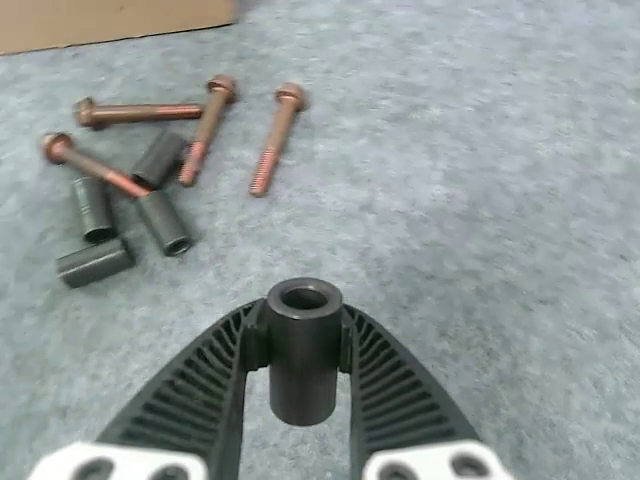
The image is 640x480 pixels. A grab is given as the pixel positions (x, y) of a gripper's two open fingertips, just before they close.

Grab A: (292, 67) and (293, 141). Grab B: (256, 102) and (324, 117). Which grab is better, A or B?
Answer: B

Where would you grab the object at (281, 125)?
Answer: [[252, 137], [301, 152]]

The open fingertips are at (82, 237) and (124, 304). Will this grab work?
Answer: No

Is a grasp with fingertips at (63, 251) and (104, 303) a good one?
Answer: Yes

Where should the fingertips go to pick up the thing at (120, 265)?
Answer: [[58, 290], [145, 249]]

